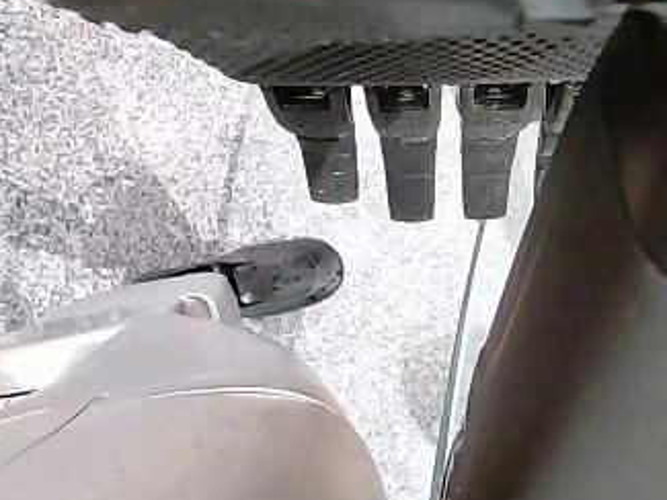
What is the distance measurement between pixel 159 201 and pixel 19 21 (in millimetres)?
183

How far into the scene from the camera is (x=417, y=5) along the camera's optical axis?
6.2 centimetres

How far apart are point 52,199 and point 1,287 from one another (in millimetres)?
82

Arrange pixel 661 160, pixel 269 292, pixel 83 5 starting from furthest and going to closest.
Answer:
pixel 269 292 > pixel 83 5 > pixel 661 160

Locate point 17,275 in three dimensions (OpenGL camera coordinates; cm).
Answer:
(-25.6, -2.2, -57.8)

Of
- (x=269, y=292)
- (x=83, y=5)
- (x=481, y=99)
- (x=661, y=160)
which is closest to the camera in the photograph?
(x=661, y=160)

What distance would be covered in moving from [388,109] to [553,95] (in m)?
0.038

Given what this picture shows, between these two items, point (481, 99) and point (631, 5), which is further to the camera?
point (481, 99)

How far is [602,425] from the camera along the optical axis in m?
0.058

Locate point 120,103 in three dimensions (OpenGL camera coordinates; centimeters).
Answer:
(-18.1, 12.7, -59.5)

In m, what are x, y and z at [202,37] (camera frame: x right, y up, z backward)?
(-0.015, 0.025, -0.079)

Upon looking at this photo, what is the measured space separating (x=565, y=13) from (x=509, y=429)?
4.5cm

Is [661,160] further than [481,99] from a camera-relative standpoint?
No

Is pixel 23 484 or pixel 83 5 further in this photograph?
pixel 23 484

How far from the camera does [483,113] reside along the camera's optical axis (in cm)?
12.9

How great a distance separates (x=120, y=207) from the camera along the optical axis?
59.0cm

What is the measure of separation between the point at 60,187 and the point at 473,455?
57.0 cm

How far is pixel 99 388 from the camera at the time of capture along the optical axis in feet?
0.602

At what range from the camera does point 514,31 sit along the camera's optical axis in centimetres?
6.9

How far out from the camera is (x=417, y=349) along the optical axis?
622 millimetres

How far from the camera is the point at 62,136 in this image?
58.9cm

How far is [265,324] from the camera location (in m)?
0.602

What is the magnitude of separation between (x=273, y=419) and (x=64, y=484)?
1.76 inches
